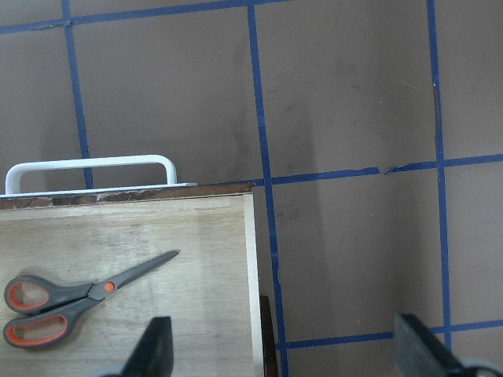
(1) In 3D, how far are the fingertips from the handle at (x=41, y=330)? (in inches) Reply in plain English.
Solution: The handle at (x=41, y=330) is 13.0 inches away.
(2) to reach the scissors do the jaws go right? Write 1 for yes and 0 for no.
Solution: 0
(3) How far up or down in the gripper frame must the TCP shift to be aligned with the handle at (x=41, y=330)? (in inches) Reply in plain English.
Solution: It's 4.3 inches down.
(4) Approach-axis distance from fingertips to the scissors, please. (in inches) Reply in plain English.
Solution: Close to 8.1 inches.
